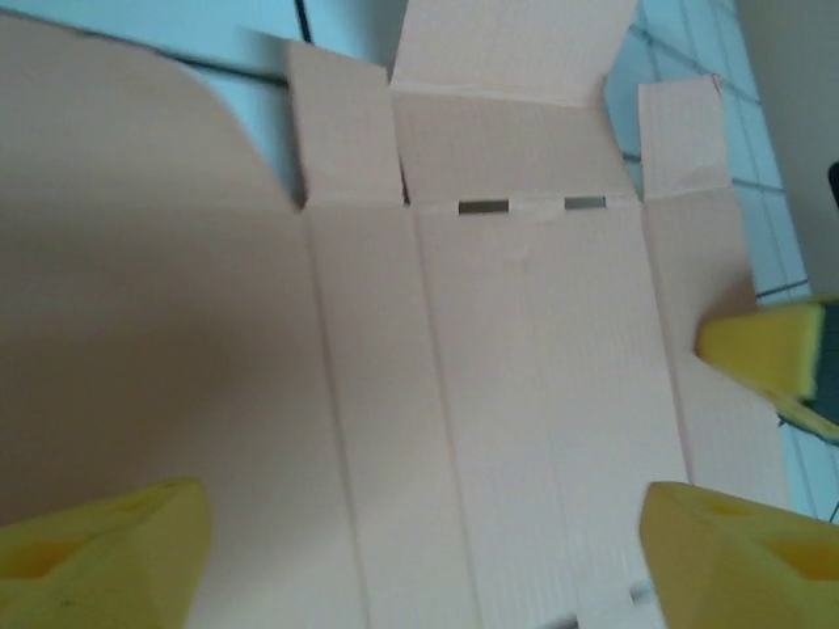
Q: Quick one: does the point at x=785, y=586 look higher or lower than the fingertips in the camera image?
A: In the camera image, the point at x=785, y=586 appears lower than the fingertips.
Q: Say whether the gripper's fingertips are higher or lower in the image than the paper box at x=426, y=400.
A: In the image, the gripper's fingertips appear lower than the paper box at x=426, y=400.
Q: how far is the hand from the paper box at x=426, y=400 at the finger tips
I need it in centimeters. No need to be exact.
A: The paper box at x=426, y=400 is 7 cm away.
